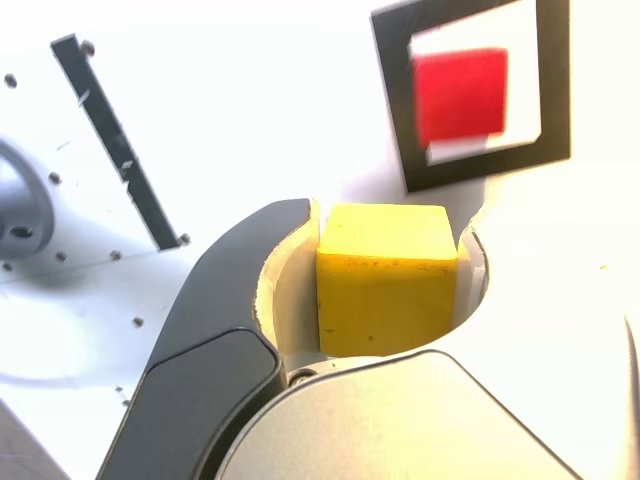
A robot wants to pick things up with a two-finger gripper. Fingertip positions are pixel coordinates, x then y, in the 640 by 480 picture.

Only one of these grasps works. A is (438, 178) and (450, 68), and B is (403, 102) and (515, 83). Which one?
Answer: B

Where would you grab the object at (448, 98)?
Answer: [[396, 107], [522, 89]]

